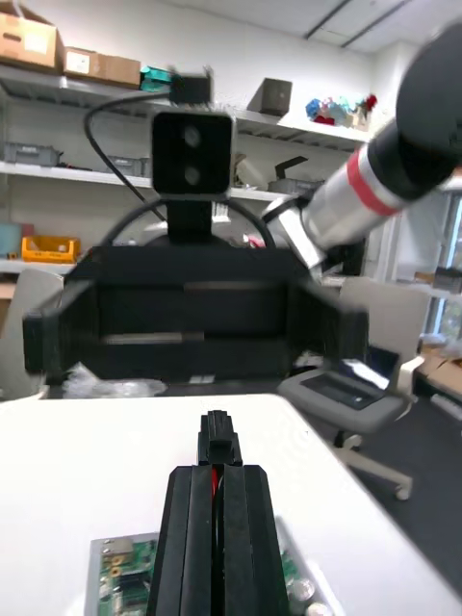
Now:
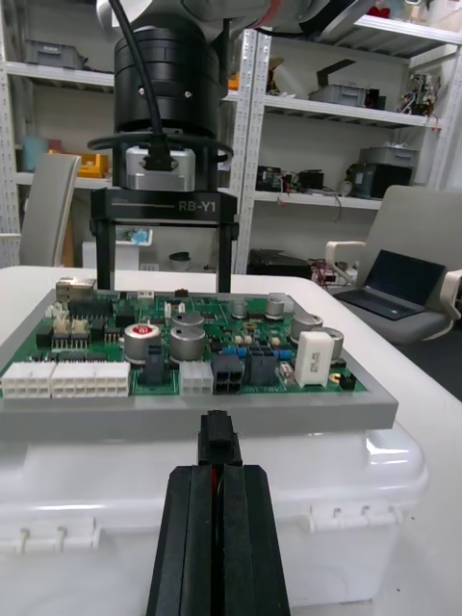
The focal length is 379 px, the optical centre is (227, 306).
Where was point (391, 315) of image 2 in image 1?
[355, 404]
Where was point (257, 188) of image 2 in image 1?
hidden
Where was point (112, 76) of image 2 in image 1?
[89, 173]
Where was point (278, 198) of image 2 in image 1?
hidden
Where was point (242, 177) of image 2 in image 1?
hidden
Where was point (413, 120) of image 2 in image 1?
hidden
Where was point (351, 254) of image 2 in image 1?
hidden
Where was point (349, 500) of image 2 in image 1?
out of view
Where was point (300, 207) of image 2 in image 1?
hidden
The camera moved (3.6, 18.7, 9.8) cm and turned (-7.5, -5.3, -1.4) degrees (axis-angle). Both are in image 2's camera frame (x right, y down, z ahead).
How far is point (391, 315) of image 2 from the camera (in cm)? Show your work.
Same point in image 1: (355, 404)
Lens distortion: small
Without the rotation = (355, 404) rotated by (7.5, 5.3, 1.4) degrees = (390, 359)
Shift in y = 359 − 315 = 44 px
Pixels from centre = 359 − 306 = 53 px
Depth = (focal length × move down − pixels from centre × move ahead) / shift = (379 × 18.7 − 53 × 9.8) / 44 = (7087.3 − 519.4) / 44 = 6567.9 / 44 = 149.3 cm
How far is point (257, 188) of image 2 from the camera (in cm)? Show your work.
Same point in image 1: hidden, so can't triangulate
Depth by eye ≈ 260.4 cm
